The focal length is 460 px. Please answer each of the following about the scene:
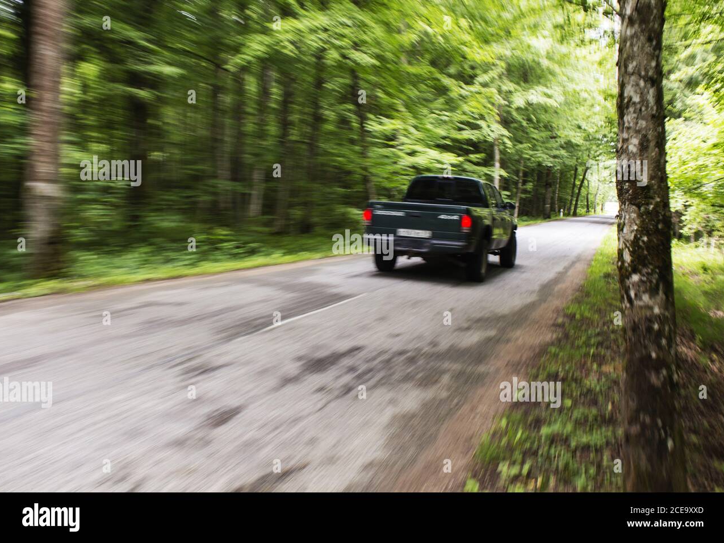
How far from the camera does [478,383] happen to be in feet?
14.8

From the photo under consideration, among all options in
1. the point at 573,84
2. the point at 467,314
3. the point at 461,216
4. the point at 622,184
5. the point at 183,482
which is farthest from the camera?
the point at 573,84

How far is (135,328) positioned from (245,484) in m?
3.64

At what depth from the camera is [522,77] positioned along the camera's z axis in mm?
30199

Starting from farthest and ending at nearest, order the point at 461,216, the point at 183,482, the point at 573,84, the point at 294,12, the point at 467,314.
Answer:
the point at 573,84 > the point at 294,12 > the point at 461,216 > the point at 467,314 > the point at 183,482

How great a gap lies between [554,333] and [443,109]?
1886 centimetres

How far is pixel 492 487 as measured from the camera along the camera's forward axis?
2.82 m

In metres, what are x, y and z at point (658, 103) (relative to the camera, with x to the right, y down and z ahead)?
(1.93, -1.09, 3.01)

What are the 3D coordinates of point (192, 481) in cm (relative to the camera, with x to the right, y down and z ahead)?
(-98, 121, 268)

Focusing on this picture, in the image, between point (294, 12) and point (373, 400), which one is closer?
point (373, 400)

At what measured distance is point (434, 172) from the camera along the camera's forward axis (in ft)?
67.4

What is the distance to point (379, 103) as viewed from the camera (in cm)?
1911

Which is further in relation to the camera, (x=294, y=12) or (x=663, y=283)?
(x=294, y=12)

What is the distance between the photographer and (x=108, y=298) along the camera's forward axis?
729cm

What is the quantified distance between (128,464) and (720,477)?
3740 mm

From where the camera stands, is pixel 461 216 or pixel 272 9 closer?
pixel 461 216

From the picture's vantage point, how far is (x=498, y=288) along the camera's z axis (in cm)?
954

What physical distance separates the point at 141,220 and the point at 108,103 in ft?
11.6

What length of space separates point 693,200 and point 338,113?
1263 cm

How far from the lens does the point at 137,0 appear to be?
12.2m

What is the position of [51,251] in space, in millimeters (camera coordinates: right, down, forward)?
(-5633, -355, 8425)

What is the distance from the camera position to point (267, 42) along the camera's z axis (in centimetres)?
1356

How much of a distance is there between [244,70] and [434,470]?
15.5m
